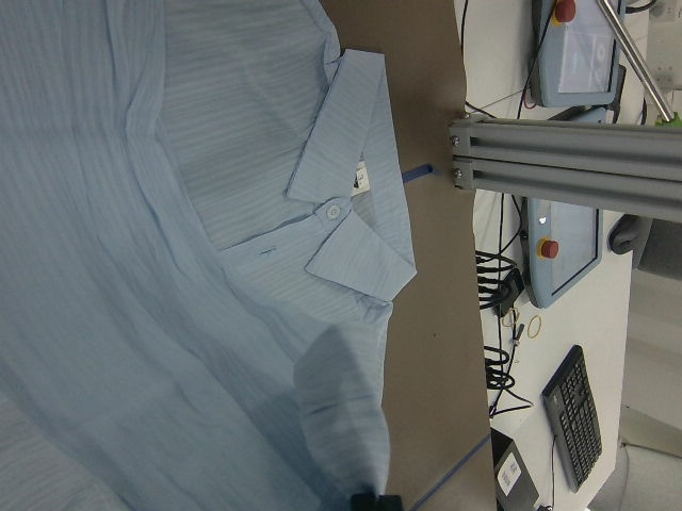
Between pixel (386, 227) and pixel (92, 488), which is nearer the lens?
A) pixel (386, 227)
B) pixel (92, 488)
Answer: B)
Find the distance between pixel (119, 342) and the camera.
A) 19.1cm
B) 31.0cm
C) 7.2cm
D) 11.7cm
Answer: B)
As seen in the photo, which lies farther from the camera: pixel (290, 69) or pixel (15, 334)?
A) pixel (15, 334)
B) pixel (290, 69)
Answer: B)
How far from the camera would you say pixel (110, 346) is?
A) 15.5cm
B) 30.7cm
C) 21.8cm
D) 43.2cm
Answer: B)
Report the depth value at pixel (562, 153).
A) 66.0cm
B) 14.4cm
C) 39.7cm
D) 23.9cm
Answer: C)
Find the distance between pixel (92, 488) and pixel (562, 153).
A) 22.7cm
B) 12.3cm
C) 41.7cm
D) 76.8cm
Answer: C)
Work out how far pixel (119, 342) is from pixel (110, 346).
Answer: 0.6cm.
